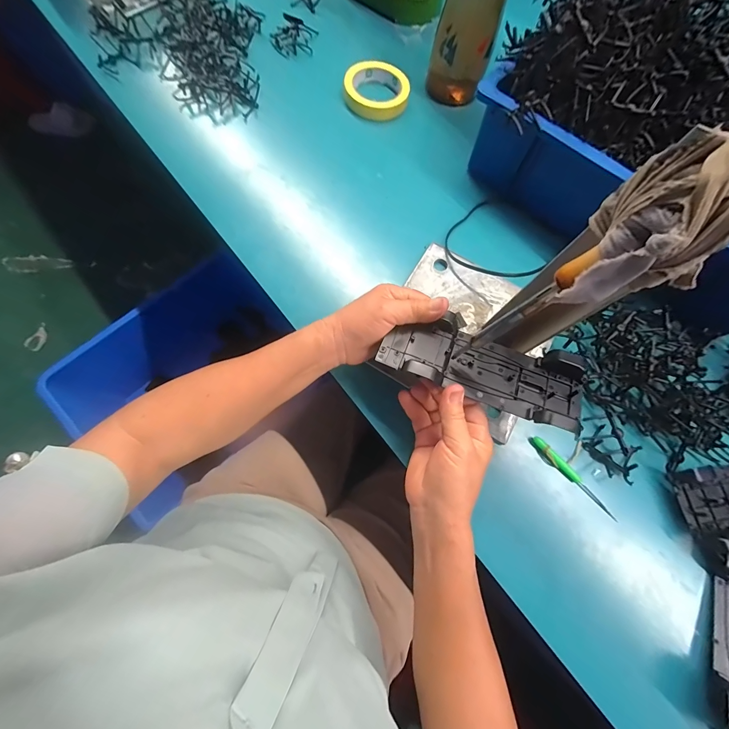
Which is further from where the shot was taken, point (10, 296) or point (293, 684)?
point (10, 296)

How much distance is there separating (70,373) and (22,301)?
0.597m

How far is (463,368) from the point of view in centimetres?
31.1

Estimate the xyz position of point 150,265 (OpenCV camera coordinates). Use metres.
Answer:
(-0.808, -0.373, 1.205)

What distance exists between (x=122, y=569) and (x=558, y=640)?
15.33 inches

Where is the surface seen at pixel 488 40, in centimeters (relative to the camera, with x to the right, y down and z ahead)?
(17.0, -44.4, 43.8)

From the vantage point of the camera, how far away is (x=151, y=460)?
0.950 feet

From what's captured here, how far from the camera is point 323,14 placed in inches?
22.46

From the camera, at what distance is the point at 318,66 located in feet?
1.739

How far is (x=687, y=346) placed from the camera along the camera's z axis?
38.6 cm

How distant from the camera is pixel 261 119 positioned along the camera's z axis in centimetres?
49.4

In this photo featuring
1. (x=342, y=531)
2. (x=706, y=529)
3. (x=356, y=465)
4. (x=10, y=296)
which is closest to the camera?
(x=706, y=529)

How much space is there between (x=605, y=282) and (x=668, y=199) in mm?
47

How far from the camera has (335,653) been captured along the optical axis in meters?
0.239

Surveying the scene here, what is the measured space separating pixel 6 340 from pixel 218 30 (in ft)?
3.783

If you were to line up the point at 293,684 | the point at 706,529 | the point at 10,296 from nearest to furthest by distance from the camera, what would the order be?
1. the point at 293,684
2. the point at 706,529
3. the point at 10,296

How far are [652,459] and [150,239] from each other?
4.776 feet

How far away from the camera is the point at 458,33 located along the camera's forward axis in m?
0.444

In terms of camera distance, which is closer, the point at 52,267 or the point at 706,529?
the point at 706,529

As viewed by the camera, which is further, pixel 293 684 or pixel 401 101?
pixel 401 101

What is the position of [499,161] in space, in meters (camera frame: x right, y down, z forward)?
(0.178, -0.267, 0.419)

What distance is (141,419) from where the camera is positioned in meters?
0.290

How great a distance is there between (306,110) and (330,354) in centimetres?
42.7
